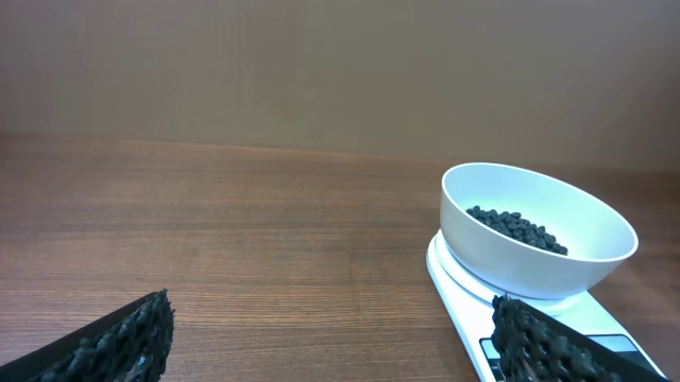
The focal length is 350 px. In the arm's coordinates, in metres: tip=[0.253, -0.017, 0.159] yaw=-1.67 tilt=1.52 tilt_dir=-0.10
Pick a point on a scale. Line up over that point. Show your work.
Scale: at (474, 308)
Spot straight below the gripper: below the image
Error right in the image ≈ 0.133 m
Error up in the image ≈ 0.147 m
Image right, in the arm's axes = (cos(yaw), sin(yaw)) = (cos(-1.67), sin(-1.67)) = (-0.099, -0.995)
Image up, in the arm's axes = (-sin(yaw), cos(yaw)) = (0.995, -0.099)
Move = error right · image right + error up · image up = 0.133 · (-0.099, -0.995) + 0.147 · (0.995, -0.099) = (0.133, -0.147) m
Goal = tip + move = (0.253, -0.017) + (0.133, -0.147) = (0.386, -0.164) m
Length of the move = √(0.133² + (-0.147)²) = 0.198 m
Lined up before moving (within 0.02 m)? 0.198 ≥ 0.02, so no
